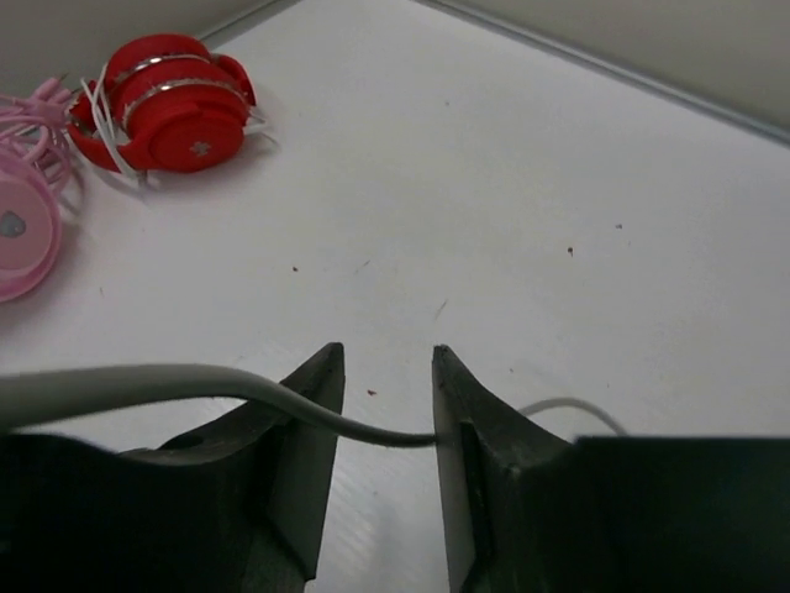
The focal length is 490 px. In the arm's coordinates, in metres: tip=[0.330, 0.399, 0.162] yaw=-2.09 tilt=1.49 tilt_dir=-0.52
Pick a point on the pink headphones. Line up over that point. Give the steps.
Pink headphones: at (33, 148)
Spot straight below the gripper: (403, 479)
Gap right in the picture ≈ -0.258 m
Gap up in the picture ≈ 0.205 m
Picture right, in the arm's axes = (cos(yaw), sin(yaw)) = (cos(-2.09), sin(-2.09)) = (-0.496, -0.868)
Picture up, in the arm's axes = (-sin(yaw), cos(yaw)) = (0.868, -0.496)
Move = gap right * picture right + gap up * picture up = -0.258 * (-0.496, -0.868) + 0.205 * (0.868, -0.496) = (0.306, 0.122) m
Target = tip + move = (0.330, 0.399) + (0.306, 0.122) = (0.636, 0.521) m
Length of the move = sqrt(0.306^2 + 0.122^2) = 0.329 m
Lined up before moving (within 0.02 m)? 0.329 >= 0.02, so no
